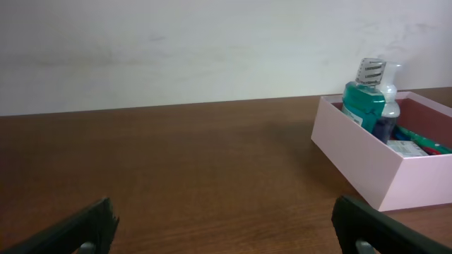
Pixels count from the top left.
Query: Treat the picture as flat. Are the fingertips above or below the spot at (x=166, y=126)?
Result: The fingertips appear below the spot at (x=166, y=126) in the picture.
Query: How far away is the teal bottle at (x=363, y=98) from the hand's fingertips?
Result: That's about 32 cm.
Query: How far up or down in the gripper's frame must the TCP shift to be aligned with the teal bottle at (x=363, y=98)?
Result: It's 4 cm down.
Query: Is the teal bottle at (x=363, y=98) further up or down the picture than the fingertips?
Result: In the picture, the teal bottle at (x=363, y=98) appears further up.
